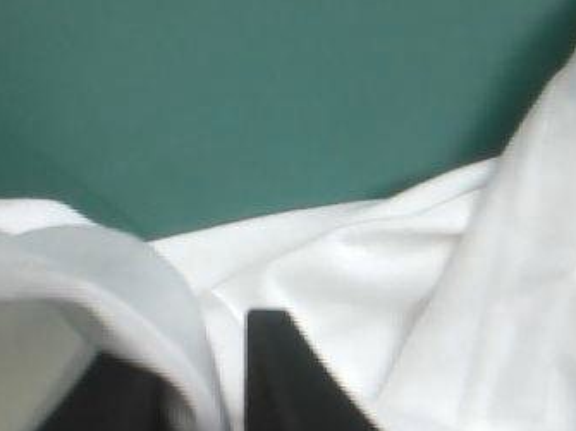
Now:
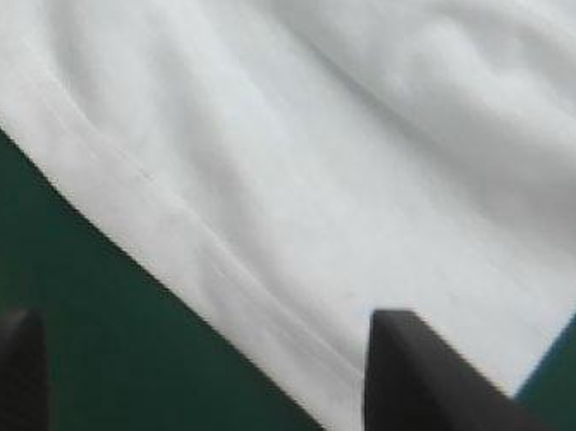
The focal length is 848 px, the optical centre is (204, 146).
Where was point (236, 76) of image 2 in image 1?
out of view
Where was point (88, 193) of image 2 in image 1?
out of view
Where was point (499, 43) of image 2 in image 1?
out of view
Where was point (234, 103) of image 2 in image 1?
out of view
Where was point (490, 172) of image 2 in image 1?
out of view
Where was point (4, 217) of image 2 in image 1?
out of view
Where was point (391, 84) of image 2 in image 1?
out of view
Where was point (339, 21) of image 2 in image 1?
out of view
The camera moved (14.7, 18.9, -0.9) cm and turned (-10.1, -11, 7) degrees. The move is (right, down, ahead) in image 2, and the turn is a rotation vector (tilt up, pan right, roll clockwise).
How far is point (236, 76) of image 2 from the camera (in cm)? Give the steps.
Same point in image 1: out of view, so can't triangulate
Depth ≈ 22.3 cm
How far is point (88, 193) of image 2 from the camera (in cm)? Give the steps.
Same point in image 1: out of view, so can't triangulate
Depth ≈ 23.1 cm
